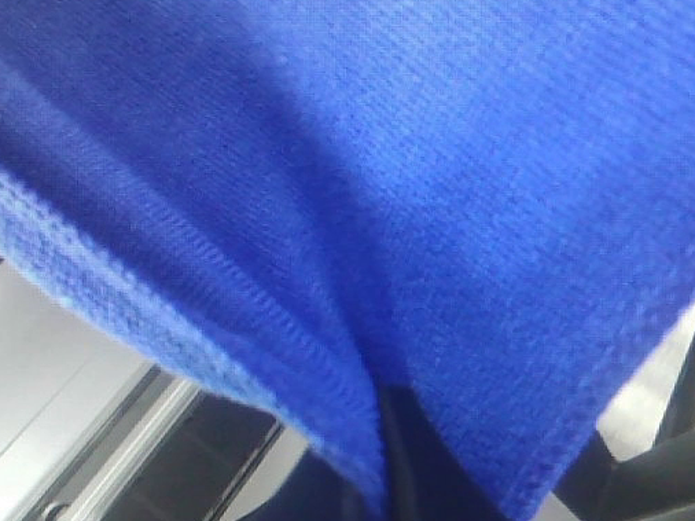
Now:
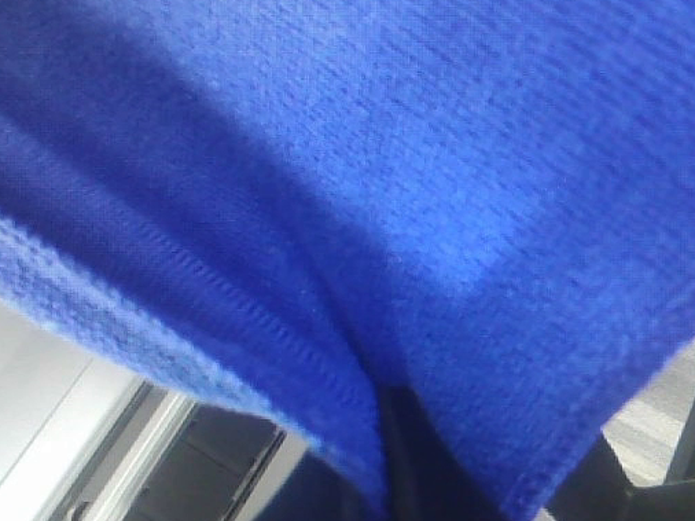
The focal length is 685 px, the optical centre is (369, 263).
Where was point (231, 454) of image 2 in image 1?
[222, 454]
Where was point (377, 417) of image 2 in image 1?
on the gripper
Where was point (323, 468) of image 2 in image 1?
on the gripper
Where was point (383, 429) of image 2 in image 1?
on the gripper
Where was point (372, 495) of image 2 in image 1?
on the gripper
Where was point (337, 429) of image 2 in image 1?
on the gripper
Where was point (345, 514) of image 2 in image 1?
on the gripper
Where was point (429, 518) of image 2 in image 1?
on the gripper
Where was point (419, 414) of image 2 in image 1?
on the gripper
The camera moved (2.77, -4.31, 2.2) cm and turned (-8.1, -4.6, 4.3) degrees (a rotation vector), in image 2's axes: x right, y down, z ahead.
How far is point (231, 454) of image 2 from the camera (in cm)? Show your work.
In image 1: (222, 454)
Lens distortion: small
Without the rotation = (222, 454) rotated by (8.1, 4.6, -4.3) degrees = (293, 359)
Parallax in y = 359 - 454 = -95 px
Pixels from centre = 359 - 263 = 96 px
Depth = (focal length · move down - pixels from centre · move ahead) / parallax = (685 · (-4.31) - 96 · 2.2) / (-95) = (-2952.35 - 211.2) / (-95) = -3163.55 / (-95) = 33.3 cm
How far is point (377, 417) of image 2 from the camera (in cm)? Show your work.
In image 1: it moves with the camera, so can't triangulate
Depth ≈ 10.6 cm
